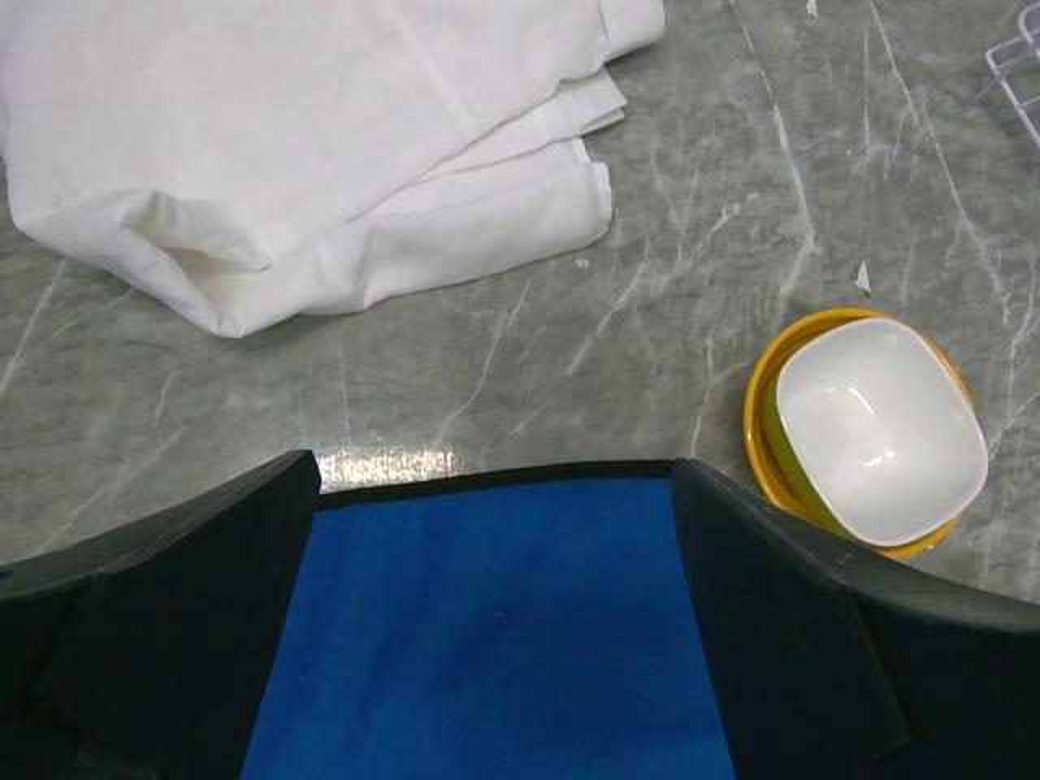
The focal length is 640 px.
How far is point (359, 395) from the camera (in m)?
0.34
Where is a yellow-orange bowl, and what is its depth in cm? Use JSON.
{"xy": [771, 478], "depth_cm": 30.9}
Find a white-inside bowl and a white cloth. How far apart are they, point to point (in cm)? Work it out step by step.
White-inside bowl: pixel (883, 431), depth: about 34.2 cm
White cloth: pixel (229, 153), depth: about 33.7 cm
Gap across the image: about 38.2 cm
Depth gap = 34.2 - 33.7 = 0.5 cm
Distance = sqrt(gap across the image^2 + depth gap^2) = sqrt(38.2^2 + 0.5^2) = 38.2 cm
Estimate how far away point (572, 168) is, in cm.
35.1
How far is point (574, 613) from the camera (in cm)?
32.5
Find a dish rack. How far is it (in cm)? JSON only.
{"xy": [1013, 60], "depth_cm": 43.8}
